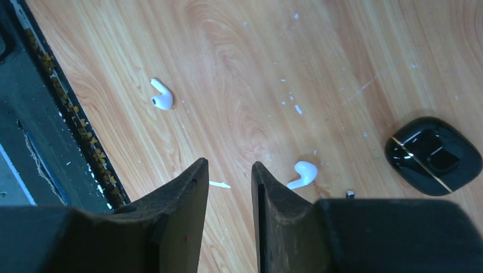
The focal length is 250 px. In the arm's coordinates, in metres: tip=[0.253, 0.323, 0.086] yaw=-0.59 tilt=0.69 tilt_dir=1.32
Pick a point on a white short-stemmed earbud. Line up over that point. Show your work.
White short-stemmed earbud: pixel (306, 169)
Where the gripper would land: (254, 137)
Error right in the picture ≈ 0.046 m
Error up in the picture ≈ -0.021 m
Picture right, in the arm's axes = (cos(yaw), sin(yaw)) = (cos(-0.59), sin(-0.59)) = (0.831, -0.556)
Picture up, in the arm's axes = (-sin(yaw), cos(yaw)) = (0.556, 0.831)
Move = error right × picture right + error up × picture up = 0.046 × (0.831, -0.556) + (-0.021) × (0.556, 0.831) = (0.027, -0.043) m
New position = tip + move = (0.253, 0.323) + (0.027, -0.043) = (0.280, 0.280) m
Length of the move = √(0.027² + (-0.043)²) = 0.051 m
Lined up to begin with (within 0.02 m)? 0.051 ≥ 0.02, so no
